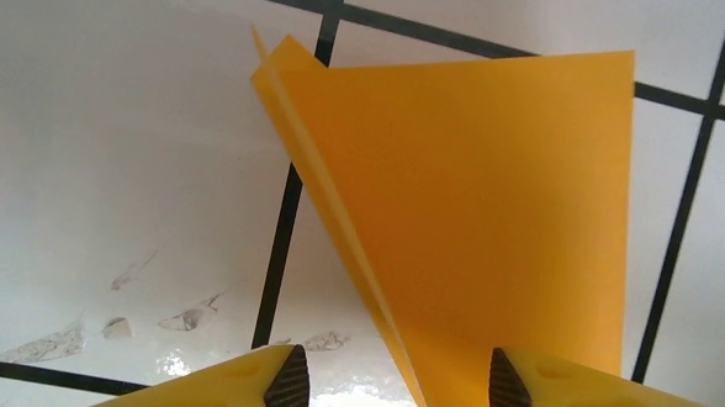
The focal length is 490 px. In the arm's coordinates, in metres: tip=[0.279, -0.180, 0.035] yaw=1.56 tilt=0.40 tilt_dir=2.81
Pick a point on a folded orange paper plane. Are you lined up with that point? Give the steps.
Folded orange paper plane: at (493, 238)
Spot straight below the gripper: (385, 323)
Gap right in the image ≈ 0.025 m
Gap up in the image ≈ 0.020 m
Image right, in the arm's axes = (cos(yaw), sin(yaw)) = (cos(1.56), sin(1.56)) = (0.011, 1.000)
Image up, in the arm's axes = (-sin(yaw), cos(yaw)) = (-1.000, 0.011)
Move = gap right × image right + gap up × image up = 0.025 × (0.011, 1.000) + 0.020 × (-1.000, 0.011) = (-0.020, 0.025) m
New position = tip + move = (0.279, -0.180) + (-0.020, 0.025) = (0.259, -0.155) m
Length of the move = √((-0.020)² + 0.025²) = 0.032 m
Lined up (within 0.02 m)? 0.032 ≥ 0.02, so no
